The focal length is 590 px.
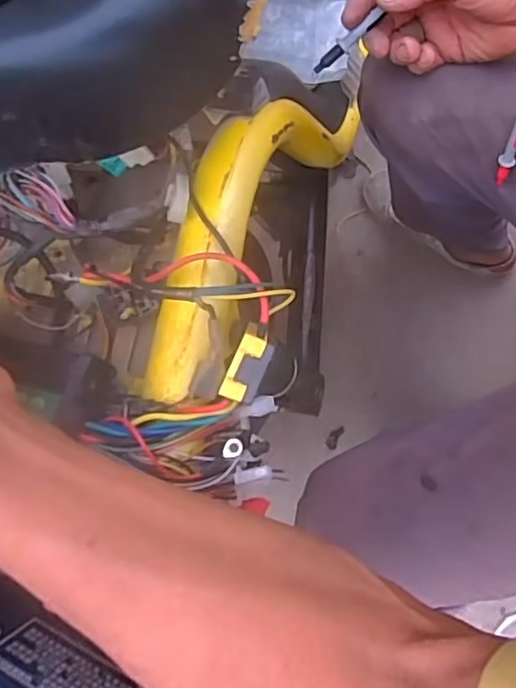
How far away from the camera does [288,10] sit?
1.899 ft

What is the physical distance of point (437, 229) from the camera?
0.79 meters

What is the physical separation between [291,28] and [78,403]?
434 millimetres

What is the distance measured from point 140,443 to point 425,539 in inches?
8.32

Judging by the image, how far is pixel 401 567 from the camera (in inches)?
17.30

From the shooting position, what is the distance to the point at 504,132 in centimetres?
43.4

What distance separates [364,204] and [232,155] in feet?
1.79

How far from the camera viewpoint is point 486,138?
44.1cm

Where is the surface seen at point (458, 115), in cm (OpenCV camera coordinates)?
(16.4, -18.8, 43.2)

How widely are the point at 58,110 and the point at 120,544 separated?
19.6 cm

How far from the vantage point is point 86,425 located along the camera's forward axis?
1.288ft

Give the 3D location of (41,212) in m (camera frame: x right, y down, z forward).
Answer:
(-0.134, -0.093, 0.414)

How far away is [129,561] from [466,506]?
0.26 m

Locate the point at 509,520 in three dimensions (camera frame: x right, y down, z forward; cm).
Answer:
(19.1, 12.5, 44.1)

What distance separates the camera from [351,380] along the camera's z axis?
933mm

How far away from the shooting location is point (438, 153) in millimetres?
464

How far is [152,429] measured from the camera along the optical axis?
384 mm
